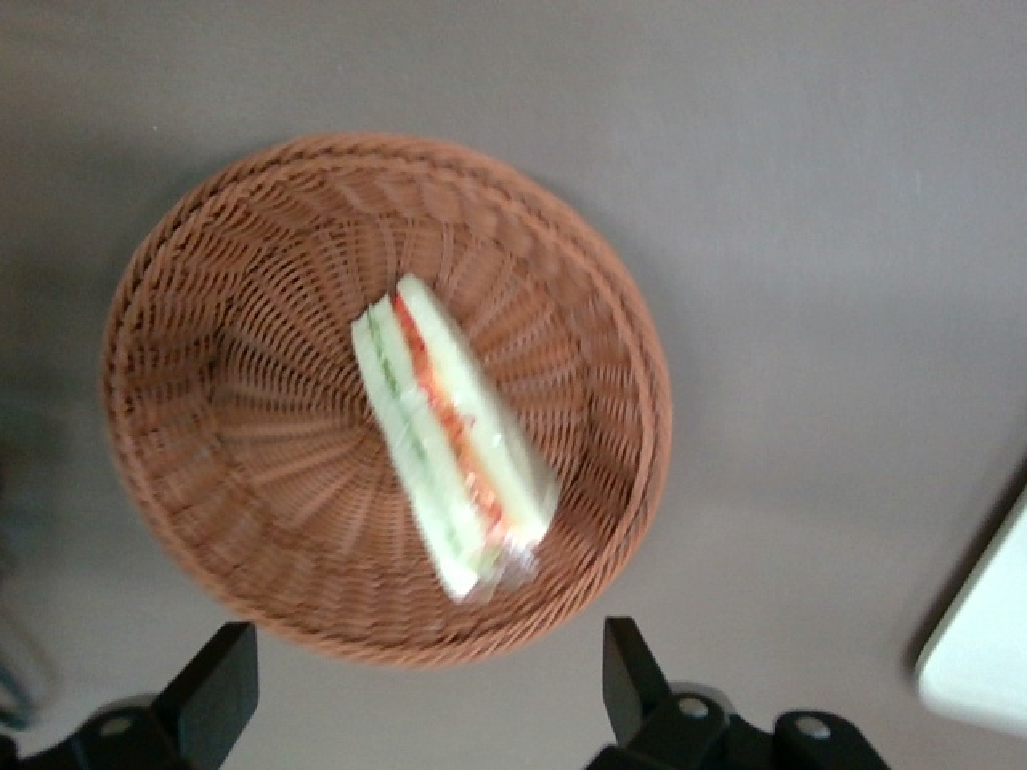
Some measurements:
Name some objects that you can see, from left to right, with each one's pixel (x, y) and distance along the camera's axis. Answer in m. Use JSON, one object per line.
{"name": "brown wicker basket", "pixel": [243, 432], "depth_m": 0.362}
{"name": "wrapped sandwich", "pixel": [482, 498], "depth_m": 0.261}
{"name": "white plastic object", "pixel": [973, 668], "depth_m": 0.424}

